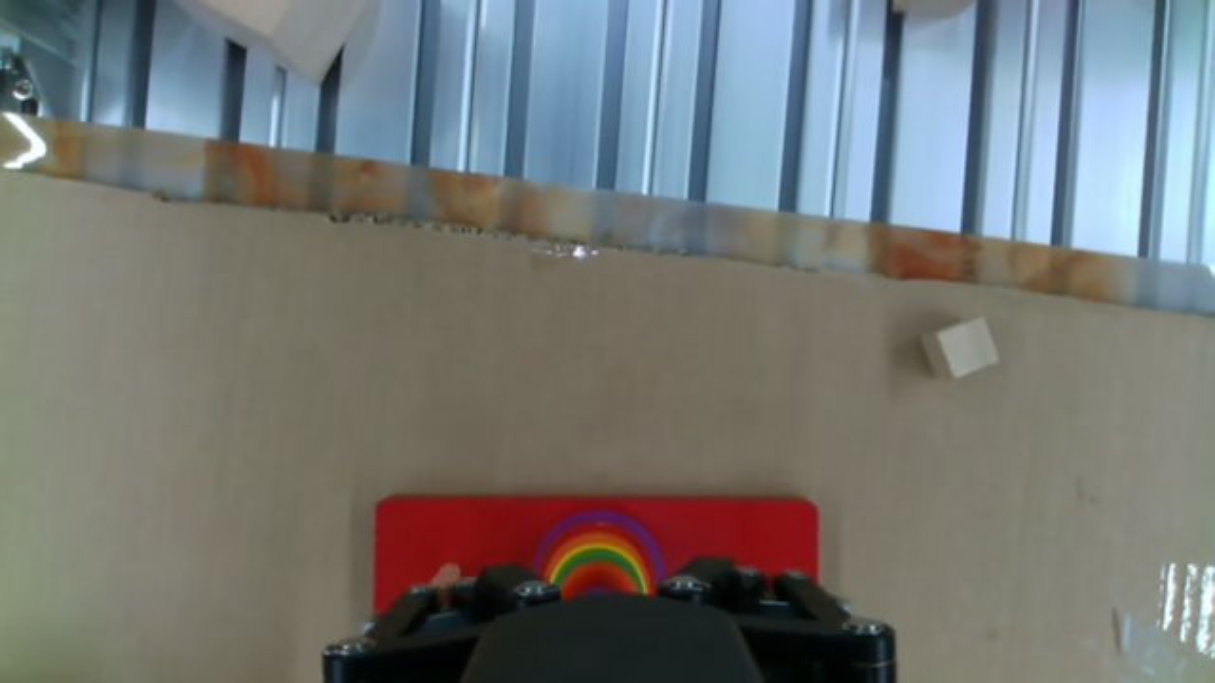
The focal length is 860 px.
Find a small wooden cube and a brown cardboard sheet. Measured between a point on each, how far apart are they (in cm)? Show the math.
Small wooden cube: at (959, 348), depth ≈ 34.5 cm
Brown cardboard sheet: at (276, 367), depth ≈ 35.4 cm
Difference across the image ≈ 27.8 cm
Depth difference = 35.4 − 34.5 = 0.9 cm
Total distance = √(difference across the image² + depth difference²) = √(27.8² + 0.9²) = 27.8 cm
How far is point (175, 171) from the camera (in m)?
0.359
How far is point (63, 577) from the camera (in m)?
0.350
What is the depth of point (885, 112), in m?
0.372
